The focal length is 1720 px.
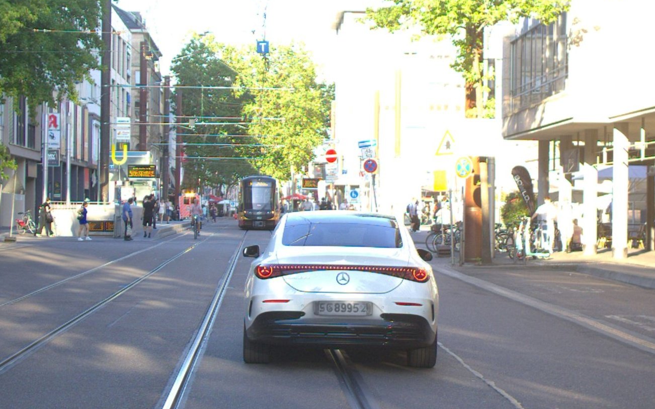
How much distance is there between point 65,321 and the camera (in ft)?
72.0

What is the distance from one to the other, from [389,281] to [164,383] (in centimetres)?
215

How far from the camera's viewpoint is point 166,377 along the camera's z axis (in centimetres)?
1506

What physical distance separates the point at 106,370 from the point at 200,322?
6.47 metres

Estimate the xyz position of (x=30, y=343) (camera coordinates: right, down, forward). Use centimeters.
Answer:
(-318, 148, 1839)

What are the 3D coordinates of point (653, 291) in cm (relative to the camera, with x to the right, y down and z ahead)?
(612, 163, 3254)

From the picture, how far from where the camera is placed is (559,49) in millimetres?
54811

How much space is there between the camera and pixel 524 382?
50.9 feet

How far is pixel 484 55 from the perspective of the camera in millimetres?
45684

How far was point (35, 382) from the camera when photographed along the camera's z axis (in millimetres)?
14511

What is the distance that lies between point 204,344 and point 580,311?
9.49m

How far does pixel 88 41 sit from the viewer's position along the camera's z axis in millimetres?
54464

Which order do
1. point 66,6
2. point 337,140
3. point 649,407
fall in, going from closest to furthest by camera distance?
point 649,407, point 66,6, point 337,140

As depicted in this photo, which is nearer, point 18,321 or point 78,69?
point 18,321

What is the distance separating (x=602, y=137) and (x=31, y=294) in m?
28.1

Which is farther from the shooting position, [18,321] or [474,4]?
[474,4]

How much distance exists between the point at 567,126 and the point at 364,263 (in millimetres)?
37555

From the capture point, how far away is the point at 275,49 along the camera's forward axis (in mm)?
45850

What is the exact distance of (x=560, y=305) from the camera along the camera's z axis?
2837 centimetres

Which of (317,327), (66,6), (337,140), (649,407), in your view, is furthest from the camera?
(337,140)

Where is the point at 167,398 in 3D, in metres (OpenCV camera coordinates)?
(-1.24, 1.50, 13.39)

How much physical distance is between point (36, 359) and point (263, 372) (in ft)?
7.81
